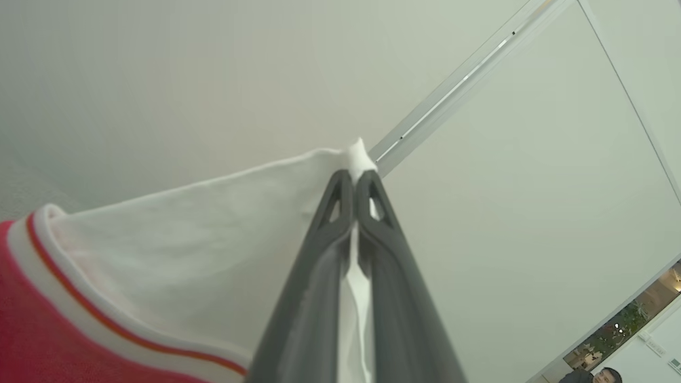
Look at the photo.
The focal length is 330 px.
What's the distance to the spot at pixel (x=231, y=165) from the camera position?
68.6 centimetres or so.
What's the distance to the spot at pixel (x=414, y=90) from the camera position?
71.6 centimetres or so.
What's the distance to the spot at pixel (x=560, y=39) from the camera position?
72.2 centimetres or so.
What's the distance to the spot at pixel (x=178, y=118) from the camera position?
63.3 centimetres or so.
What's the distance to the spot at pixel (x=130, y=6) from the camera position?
53.3 centimetres or so.
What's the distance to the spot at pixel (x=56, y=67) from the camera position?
54.7 centimetres or so.
